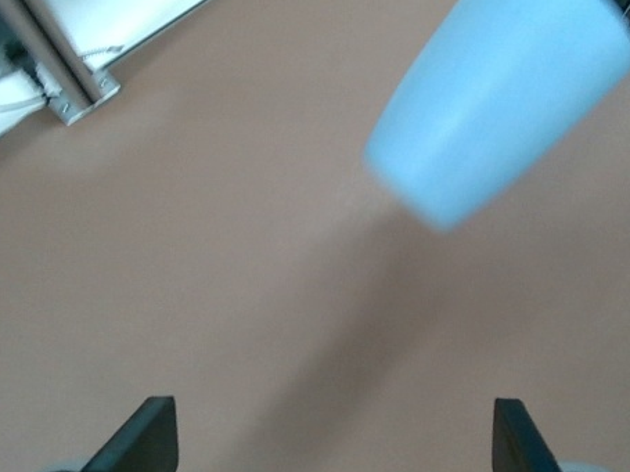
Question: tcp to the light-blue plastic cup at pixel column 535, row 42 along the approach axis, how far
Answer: 13.4 cm

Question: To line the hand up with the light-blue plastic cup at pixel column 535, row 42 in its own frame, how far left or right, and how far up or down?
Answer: 9.9 cm to the right, then 15.0 cm up

